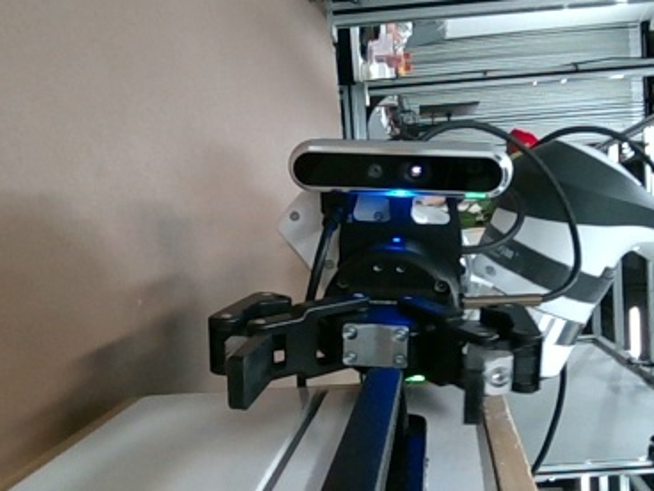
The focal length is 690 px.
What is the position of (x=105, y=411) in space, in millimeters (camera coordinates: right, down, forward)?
(-118, 90, 374)

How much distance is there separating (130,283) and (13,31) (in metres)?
0.15

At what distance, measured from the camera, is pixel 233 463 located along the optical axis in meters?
0.28

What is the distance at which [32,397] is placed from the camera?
1.019ft

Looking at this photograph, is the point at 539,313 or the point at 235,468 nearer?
the point at 235,468

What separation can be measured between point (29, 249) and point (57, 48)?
109 mm

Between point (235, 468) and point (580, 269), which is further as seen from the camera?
point (580, 269)

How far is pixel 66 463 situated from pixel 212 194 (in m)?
0.32

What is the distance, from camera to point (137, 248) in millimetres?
434

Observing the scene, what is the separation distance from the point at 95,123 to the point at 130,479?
20.8cm

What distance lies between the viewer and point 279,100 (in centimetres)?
88.8

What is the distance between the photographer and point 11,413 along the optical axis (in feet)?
0.97

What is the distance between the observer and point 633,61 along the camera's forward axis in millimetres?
1874

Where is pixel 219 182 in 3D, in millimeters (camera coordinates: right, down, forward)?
(-91, -53, 611)

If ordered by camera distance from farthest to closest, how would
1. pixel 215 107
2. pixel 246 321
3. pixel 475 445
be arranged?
pixel 215 107 → pixel 246 321 → pixel 475 445

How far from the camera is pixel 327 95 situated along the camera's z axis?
1.31m

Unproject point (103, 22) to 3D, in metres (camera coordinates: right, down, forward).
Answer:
(-0.128, -0.128, 0.419)

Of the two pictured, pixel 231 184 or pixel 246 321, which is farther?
pixel 231 184

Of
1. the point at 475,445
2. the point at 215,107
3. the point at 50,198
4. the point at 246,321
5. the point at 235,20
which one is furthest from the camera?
the point at 235,20

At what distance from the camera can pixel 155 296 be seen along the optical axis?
1.490ft

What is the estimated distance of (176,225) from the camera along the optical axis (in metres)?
0.50

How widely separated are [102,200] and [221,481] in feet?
0.64

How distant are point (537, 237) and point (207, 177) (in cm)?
27.0
